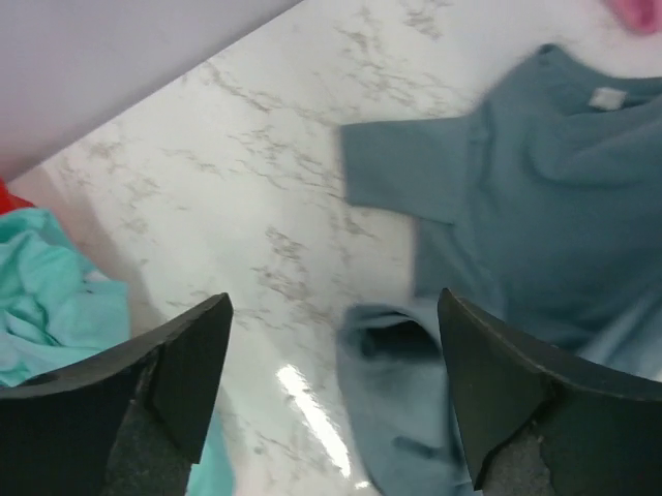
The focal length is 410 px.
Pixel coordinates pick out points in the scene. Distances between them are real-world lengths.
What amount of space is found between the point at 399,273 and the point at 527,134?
0.690 feet

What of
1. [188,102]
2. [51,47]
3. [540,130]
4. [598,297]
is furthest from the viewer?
[188,102]

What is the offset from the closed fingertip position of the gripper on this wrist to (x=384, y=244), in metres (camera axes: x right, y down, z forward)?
(0.056, -0.025, 0.319)

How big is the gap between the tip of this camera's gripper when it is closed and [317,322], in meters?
0.315

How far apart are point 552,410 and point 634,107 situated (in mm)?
507

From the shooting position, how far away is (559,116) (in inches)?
18.05

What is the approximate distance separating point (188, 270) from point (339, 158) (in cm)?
21.8

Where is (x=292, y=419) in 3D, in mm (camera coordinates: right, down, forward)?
(-49, 187, 445)

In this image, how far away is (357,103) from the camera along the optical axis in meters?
0.488

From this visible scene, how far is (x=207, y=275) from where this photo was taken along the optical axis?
0.463m

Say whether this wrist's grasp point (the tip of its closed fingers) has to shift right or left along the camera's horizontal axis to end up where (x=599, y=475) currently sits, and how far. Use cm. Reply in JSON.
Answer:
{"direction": "right", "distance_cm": 4.1}

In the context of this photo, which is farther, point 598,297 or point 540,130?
point 540,130

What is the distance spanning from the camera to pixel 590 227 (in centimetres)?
43.2

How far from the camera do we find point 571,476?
6.6 cm

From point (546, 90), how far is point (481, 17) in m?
0.130

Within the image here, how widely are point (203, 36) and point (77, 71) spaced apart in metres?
0.140

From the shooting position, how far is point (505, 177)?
46.7 centimetres

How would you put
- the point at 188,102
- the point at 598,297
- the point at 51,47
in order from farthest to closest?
the point at 188,102 → the point at 598,297 → the point at 51,47

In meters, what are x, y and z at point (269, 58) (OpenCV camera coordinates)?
(-0.083, -0.235, 0.494)

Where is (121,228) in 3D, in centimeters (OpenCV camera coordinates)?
(-25.1, -2.4, 46.9)

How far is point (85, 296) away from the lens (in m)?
0.375

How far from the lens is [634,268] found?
411 millimetres

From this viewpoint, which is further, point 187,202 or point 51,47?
point 187,202

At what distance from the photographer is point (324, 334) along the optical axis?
456 millimetres

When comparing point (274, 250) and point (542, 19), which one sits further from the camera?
point (542, 19)

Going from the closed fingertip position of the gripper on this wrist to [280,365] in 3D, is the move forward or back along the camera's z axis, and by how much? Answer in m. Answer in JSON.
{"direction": "forward", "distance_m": 0.303}

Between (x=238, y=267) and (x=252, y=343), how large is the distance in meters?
0.088
